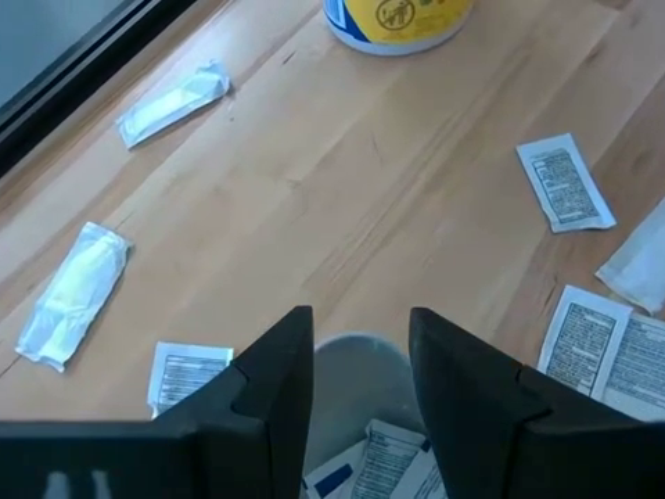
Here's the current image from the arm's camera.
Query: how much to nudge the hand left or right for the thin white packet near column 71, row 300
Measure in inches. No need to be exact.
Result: left: 7 inches
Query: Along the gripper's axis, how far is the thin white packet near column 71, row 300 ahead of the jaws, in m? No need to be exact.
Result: 0.15 metres
